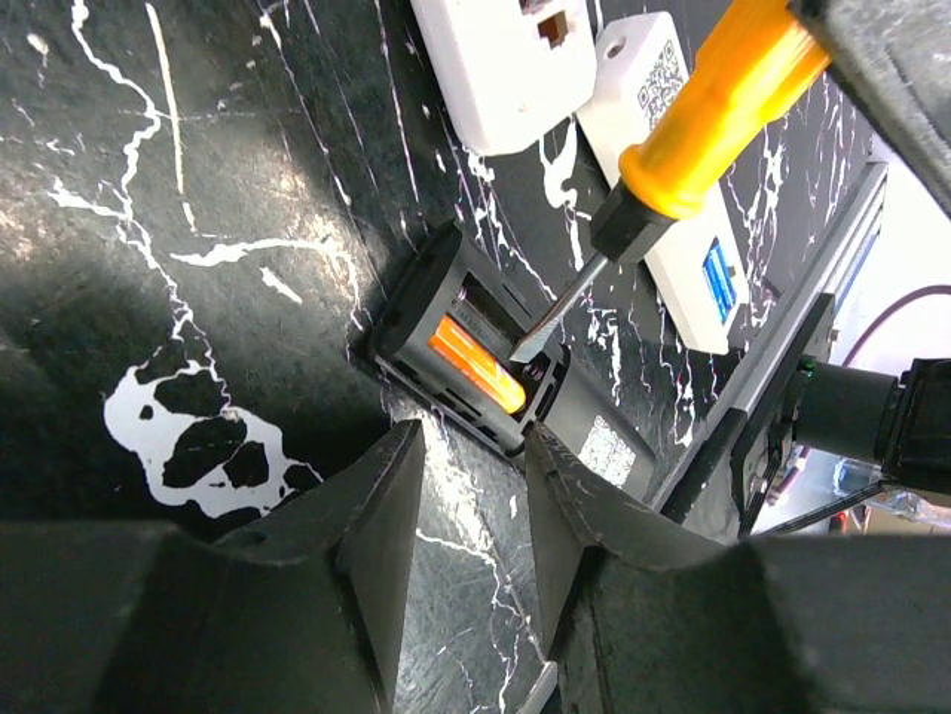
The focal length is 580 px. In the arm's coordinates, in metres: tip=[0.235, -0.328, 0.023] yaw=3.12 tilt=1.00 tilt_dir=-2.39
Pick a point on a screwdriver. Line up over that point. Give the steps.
Screwdriver: pixel (758, 60)
Spot straight below the gripper: (431, 424)
Offset right in the image ≈ -0.005 m (measured in the arm's xy plane; from this camera angle, the point appears right of the landing spot)
Offset up in the image ≈ 0.079 m
Image right, in the arm's axes = (cos(yaw), sin(yaw)) = (cos(3.12), sin(3.12)) = (-1.000, 0.022)
Image up, in the arm's axes = (-sin(yaw), cos(yaw)) = (-0.022, -1.000)
Move = offset right · image right + offset up · image up = -0.005 · (-1.000, 0.022) + 0.079 · (-0.022, -1.000) = (0.003, -0.079) m
Target = tip + move = (0.235, -0.328) + (0.003, -0.079) = (0.238, -0.407) m
Distance to move = √(0.003² + (-0.079)²) = 0.079 m
Already lined up (within 0.02 m)? 0.079 ≥ 0.02, so no
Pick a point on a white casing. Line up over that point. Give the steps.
White casing: pixel (510, 85)
Spot straight below the gripper: (431, 424)
Offset right in the image ≈ 0.003 m
Offset up in the image ≈ 0.084 m
Image right, in the arm's axes = (cos(yaw), sin(yaw)) = (cos(3.12), sin(3.12)) = (-1.000, 0.022)
Image up, in the arm's axes = (-sin(yaw), cos(yaw)) = (-0.022, -1.000)
Move = offset right · image right + offset up · image up = 0.003 · (-1.000, 0.022) + 0.084 · (-0.022, -1.000) = (-0.005, -0.084) m
Target = tip + move = (0.235, -0.328) + (-0.005, -0.084) = (0.230, -0.412) m
Distance to move = √((-0.005)² + (-0.084)²) = 0.084 m
Already lined up (within 0.02 m)? 0.084 ≥ 0.02, so no
